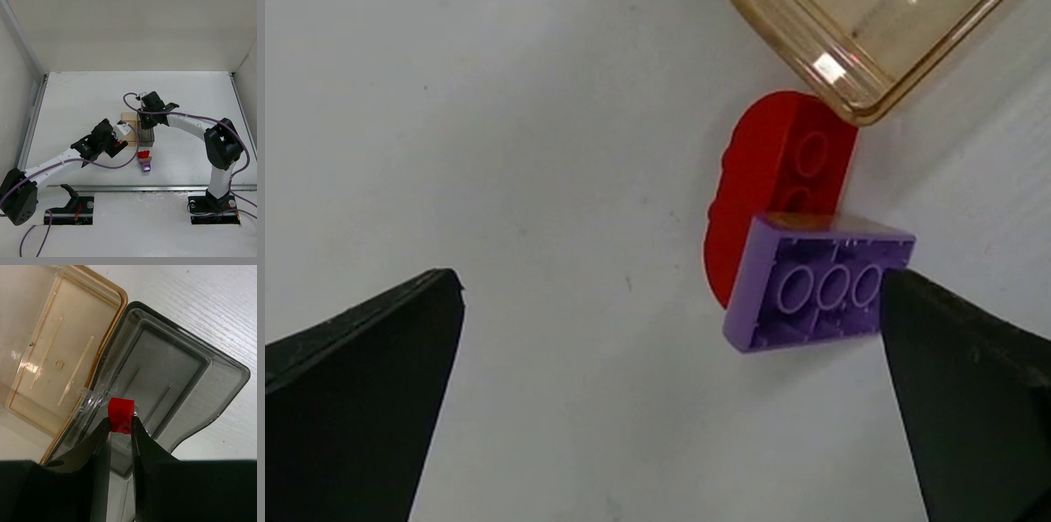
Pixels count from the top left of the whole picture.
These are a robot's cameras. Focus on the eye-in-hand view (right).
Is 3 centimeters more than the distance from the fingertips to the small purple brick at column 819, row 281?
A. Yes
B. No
B
